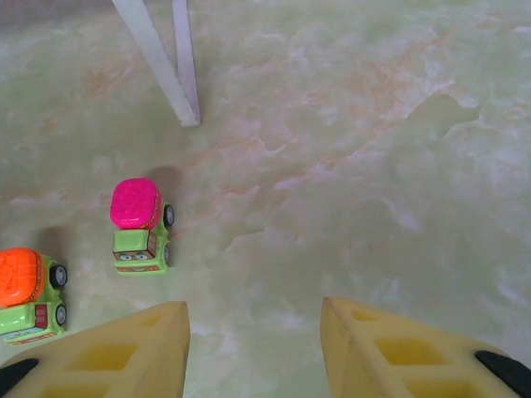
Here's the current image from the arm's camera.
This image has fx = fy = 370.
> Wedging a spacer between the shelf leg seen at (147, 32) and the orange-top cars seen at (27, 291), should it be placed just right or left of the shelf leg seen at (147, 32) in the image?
left
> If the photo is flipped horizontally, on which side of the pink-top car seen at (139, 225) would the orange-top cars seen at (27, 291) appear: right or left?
right
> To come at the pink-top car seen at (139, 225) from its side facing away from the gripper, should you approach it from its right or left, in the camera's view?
left
